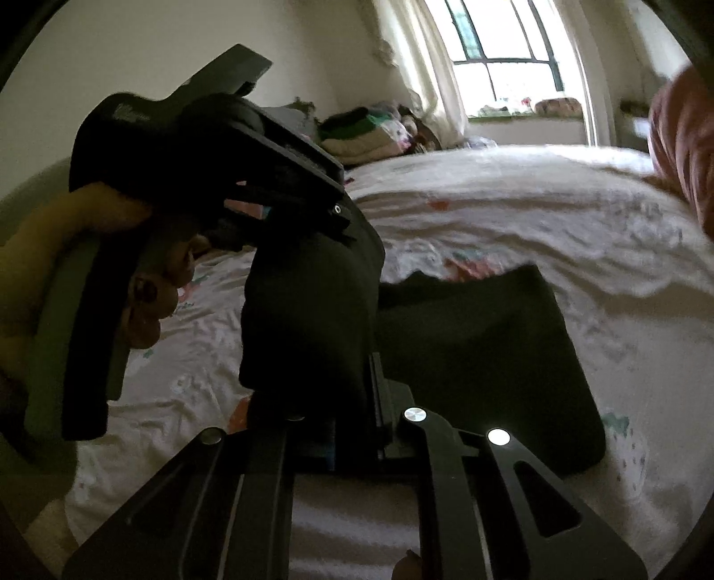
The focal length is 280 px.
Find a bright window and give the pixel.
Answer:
(504,54)

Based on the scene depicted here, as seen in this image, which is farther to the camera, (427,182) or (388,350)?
(427,182)

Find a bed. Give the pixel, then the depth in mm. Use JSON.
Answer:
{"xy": [558, 231], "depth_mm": 312}

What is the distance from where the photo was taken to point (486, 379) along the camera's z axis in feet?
0.548

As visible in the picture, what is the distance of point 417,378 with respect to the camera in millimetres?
191

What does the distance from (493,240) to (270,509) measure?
0.393 meters

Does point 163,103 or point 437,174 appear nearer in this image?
point 163,103

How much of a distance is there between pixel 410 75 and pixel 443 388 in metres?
2.795

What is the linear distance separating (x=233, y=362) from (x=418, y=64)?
2.733 metres

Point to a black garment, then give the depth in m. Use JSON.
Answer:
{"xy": [481, 365], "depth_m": 0.177}

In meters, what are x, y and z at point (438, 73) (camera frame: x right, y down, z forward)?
(0.731, -1.919, 1.743)

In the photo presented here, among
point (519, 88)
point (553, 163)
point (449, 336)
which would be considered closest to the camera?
point (449, 336)

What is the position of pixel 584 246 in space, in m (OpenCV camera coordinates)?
(0.303, -0.062, 0.262)

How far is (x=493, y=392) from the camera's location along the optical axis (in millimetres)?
156

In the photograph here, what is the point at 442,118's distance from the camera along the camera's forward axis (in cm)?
200.1

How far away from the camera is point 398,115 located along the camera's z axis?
1.797m

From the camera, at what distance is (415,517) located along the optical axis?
109 mm

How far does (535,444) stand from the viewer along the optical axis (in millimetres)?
114

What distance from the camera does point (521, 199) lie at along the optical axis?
0.425m

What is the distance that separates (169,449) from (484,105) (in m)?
3.152
